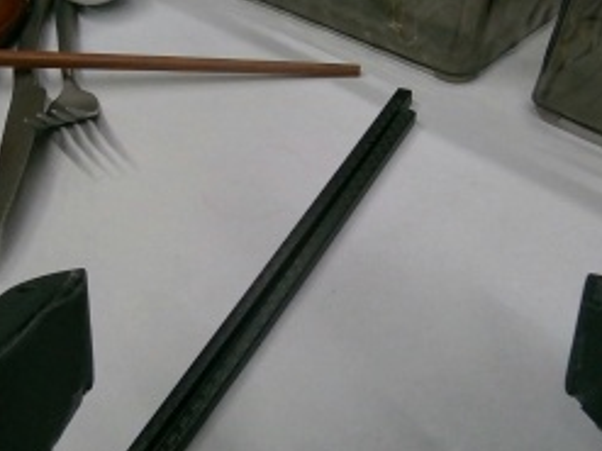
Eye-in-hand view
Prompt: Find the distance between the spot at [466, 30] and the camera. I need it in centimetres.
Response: approximately 21 cm

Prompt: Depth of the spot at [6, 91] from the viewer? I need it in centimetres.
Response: approximately 25 cm

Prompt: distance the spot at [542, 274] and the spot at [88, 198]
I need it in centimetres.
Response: approximately 15 cm

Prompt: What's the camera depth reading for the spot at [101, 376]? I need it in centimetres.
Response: approximately 14 cm

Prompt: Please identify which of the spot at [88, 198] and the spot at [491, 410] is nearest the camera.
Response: the spot at [491, 410]

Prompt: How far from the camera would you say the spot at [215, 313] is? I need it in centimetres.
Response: approximately 15 cm

